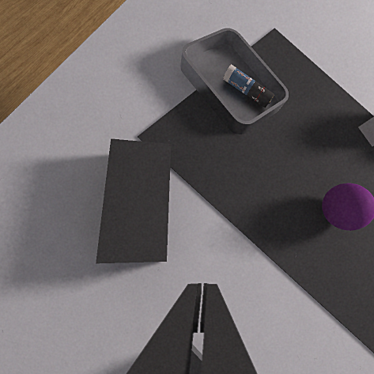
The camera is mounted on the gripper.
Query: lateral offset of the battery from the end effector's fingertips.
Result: right by 5.0 centimeters
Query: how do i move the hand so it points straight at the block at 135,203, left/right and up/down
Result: left by 6.7 centimeters / up by 2.4 centimeters
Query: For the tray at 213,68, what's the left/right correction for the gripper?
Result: right by 0.5 centimeters
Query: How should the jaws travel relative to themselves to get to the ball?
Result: right by 15.3 centimeters / up by 1.2 centimeters / forward by 13.2 centimeters
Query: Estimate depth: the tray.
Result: about 32.7 centimeters
